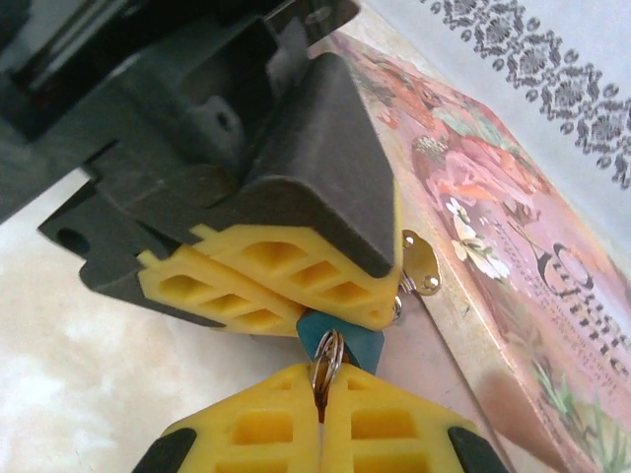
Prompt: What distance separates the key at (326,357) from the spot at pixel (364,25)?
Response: Roughly 51.1 cm in a straight line.

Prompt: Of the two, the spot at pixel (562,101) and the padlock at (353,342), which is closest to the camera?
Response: The padlock at (353,342) is closer to the camera.

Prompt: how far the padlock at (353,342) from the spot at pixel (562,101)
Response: About 51.5 cm apart.

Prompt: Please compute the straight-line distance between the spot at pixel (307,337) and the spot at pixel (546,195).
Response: That's roughly 20.5 cm.

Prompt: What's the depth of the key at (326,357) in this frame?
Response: 8.8 cm, roughly.

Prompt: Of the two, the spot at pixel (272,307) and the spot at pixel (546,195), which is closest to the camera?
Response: Looks like the spot at pixel (272,307).

